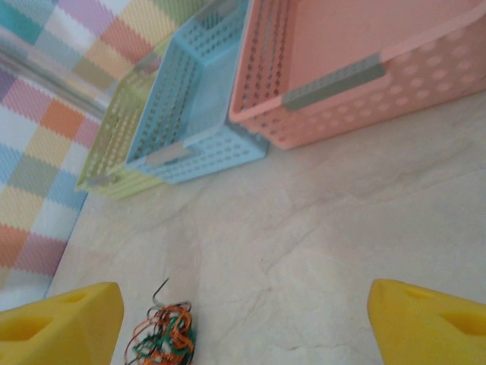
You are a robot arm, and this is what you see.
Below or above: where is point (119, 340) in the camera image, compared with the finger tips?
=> below
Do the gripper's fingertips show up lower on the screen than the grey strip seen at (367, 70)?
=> yes
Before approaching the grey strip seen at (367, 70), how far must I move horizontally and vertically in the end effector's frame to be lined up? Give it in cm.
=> right 8.6 / up 5.2
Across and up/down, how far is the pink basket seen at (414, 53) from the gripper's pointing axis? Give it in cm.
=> right 11.0 / up 6.3
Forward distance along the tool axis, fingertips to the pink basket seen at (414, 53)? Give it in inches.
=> 5.5
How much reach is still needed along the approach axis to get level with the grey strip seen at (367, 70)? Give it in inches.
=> 5.9
